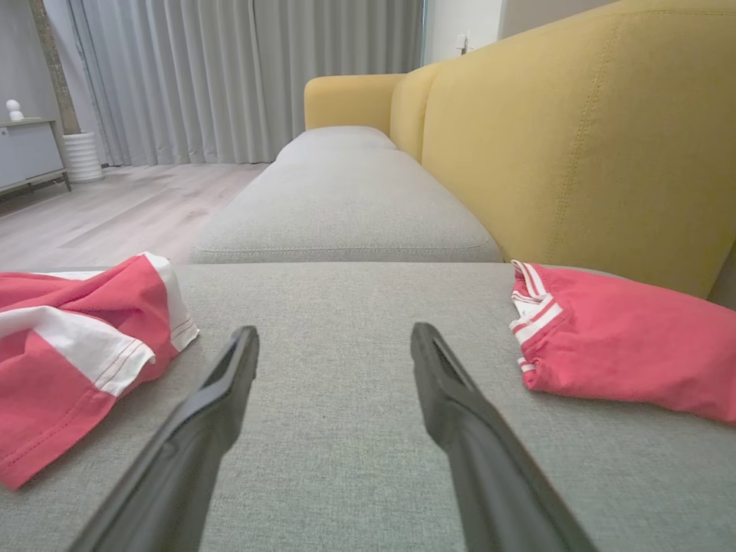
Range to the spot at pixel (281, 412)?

around 22.3 centimeters

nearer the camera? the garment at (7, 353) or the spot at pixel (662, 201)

the garment at (7, 353)

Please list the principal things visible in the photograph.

Red-and-white garments, sofa, curtains, cabinet, white pot, gripper

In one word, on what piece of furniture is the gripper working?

Sofa

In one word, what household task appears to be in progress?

Tidying

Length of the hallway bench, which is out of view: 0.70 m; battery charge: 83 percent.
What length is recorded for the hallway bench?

The recorded length of the hallway bench is 0.70 m.

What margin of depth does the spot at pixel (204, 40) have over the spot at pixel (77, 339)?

around 298.5 centimeters

